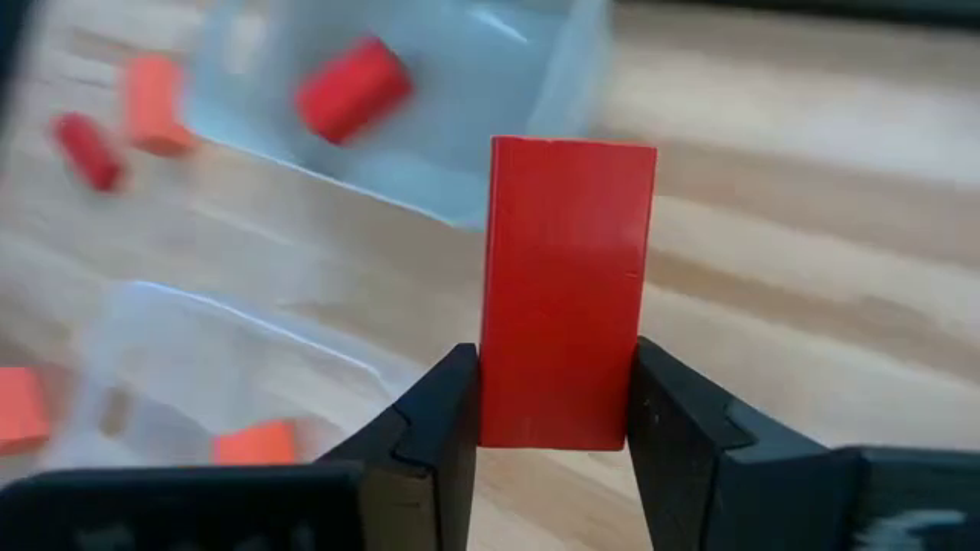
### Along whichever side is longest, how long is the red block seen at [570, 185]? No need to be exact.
6cm

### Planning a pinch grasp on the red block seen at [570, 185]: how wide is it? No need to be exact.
3cm

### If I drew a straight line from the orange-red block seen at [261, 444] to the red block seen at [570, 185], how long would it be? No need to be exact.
27cm

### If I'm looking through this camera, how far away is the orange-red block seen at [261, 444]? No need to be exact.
28cm

